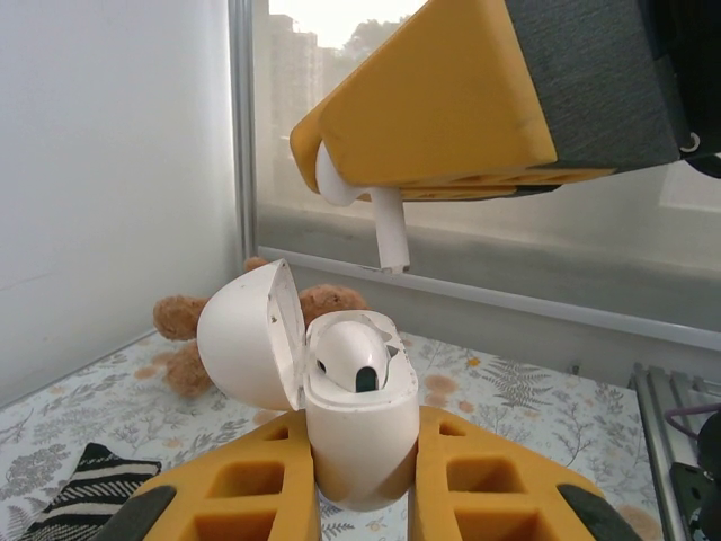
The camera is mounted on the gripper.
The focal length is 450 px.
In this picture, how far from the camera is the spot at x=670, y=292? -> 684 mm
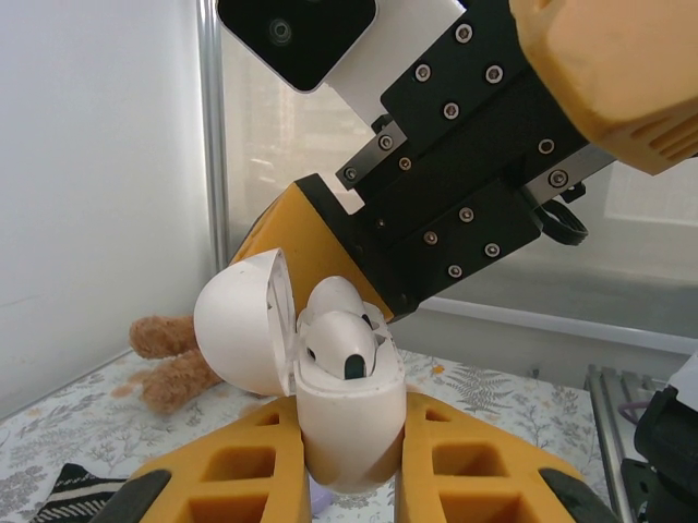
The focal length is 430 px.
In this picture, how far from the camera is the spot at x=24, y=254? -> 599 mm
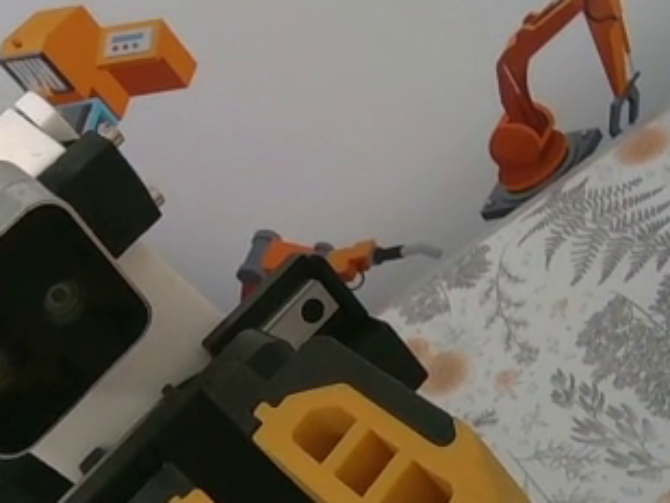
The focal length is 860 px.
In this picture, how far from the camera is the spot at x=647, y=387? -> 532 mm
